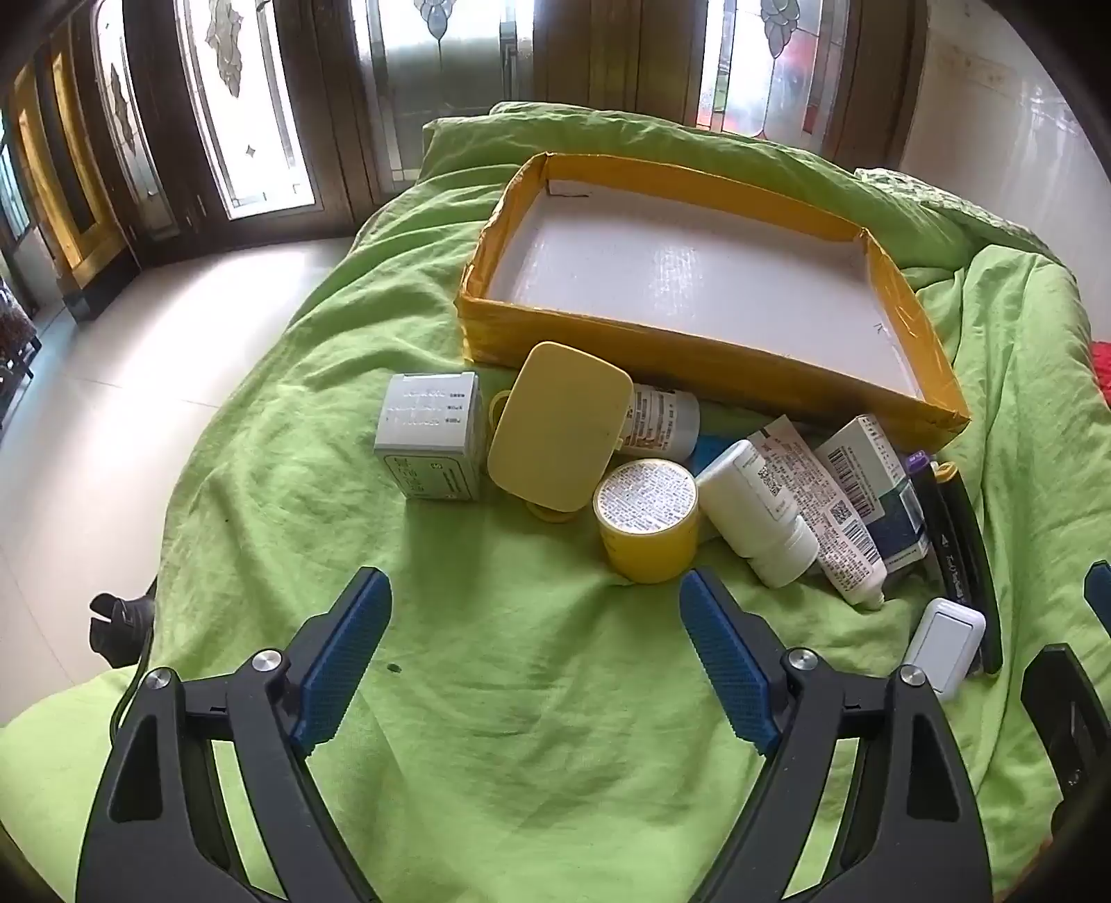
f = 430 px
Which direction, right or left, would a robot push the grey box near (431, 435) to get it to the white bottle near (757, 515)?
Answer:
right
For the pale yellow case near (556, 428), the stationary target, which direction must the white bottle near (757, 515) be moved horizontally in the image?
Answer:
left
Judging by the photo, is the yellow round tin near (646, 518) more to the left or more to the right than the grey box near (431, 435)?
Answer:
right
For a robot that picked up the shallow yellow cardboard tray near (702, 351), which way would it carry it to reach the grey box near (431, 435), left or right in the frame?
Answer:
left
Toward the white bottle near (757, 515) in the image: is the shallow yellow cardboard tray near (702, 351) moved up or down?
Answer:
down
Does the pale yellow case near (556, 428) span less than 3 cm in width?
Answer:
no
